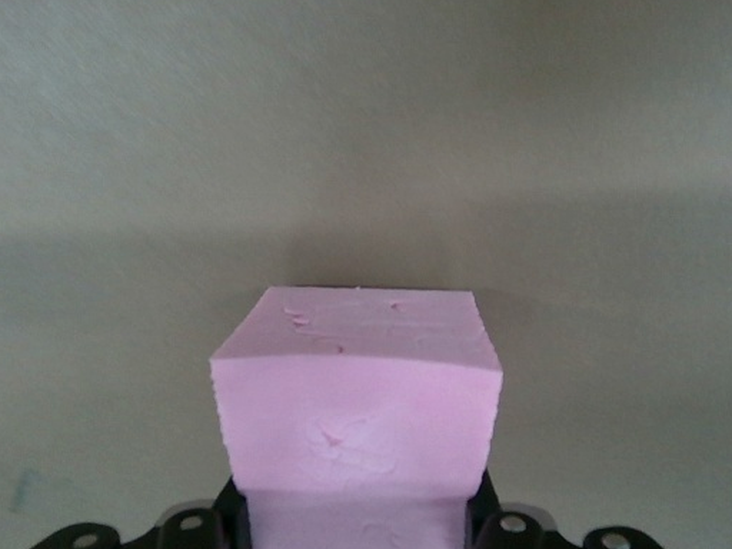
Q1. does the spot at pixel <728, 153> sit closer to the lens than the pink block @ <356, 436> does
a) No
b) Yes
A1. a)

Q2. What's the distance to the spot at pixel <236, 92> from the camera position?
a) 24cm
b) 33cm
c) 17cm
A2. c)

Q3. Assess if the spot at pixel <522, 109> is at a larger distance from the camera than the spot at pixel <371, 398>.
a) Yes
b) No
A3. a)

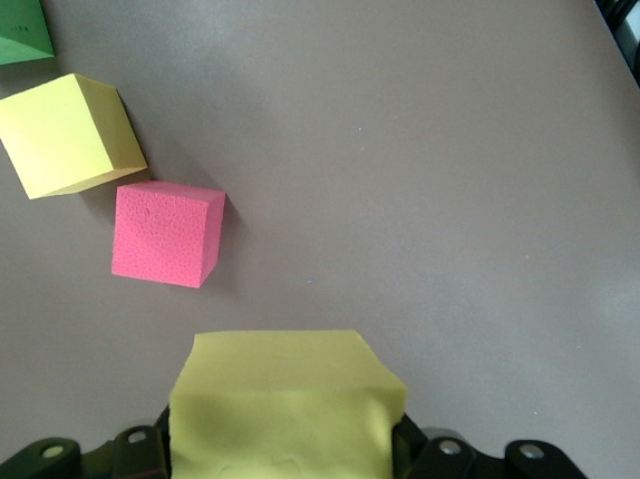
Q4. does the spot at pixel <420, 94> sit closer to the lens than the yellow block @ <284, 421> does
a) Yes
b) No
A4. b)

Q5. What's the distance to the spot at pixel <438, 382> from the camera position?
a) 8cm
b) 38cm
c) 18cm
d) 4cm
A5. b)

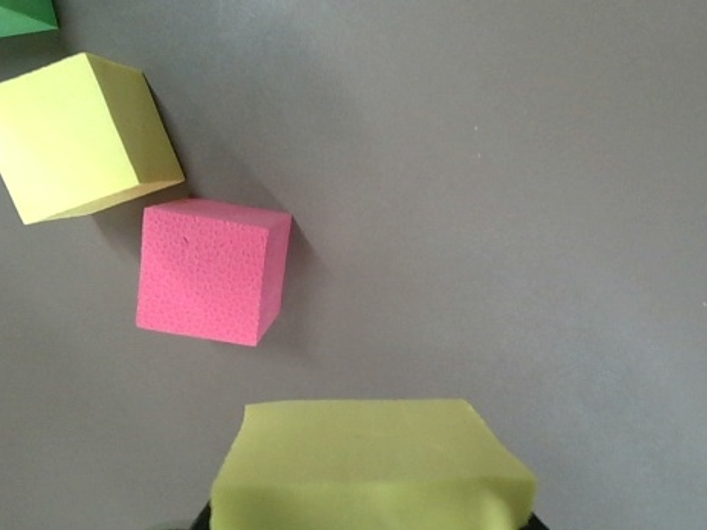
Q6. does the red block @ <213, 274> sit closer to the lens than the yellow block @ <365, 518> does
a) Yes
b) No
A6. b)

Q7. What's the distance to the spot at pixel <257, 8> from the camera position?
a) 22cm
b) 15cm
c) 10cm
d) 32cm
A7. d)

